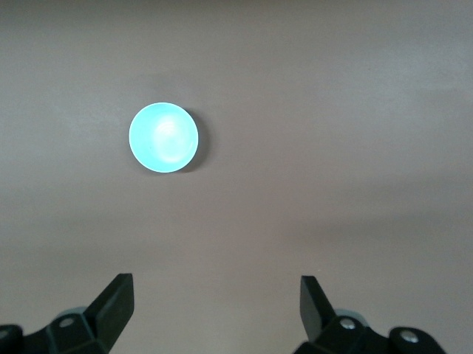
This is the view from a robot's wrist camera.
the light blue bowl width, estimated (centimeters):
12.1
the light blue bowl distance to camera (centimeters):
52.4
